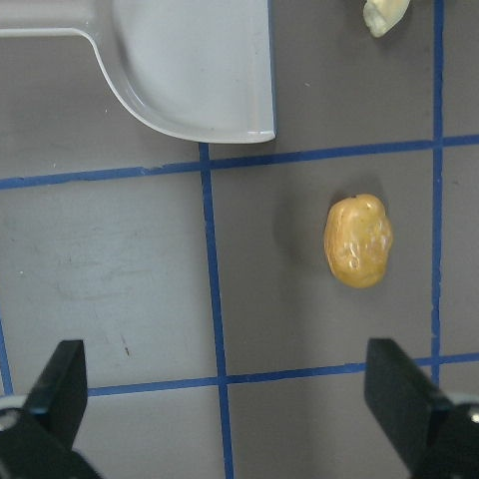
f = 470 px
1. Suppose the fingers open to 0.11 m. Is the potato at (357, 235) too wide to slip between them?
no
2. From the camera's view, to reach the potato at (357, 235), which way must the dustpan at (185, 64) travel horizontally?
right
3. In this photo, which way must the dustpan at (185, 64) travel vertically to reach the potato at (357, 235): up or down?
down
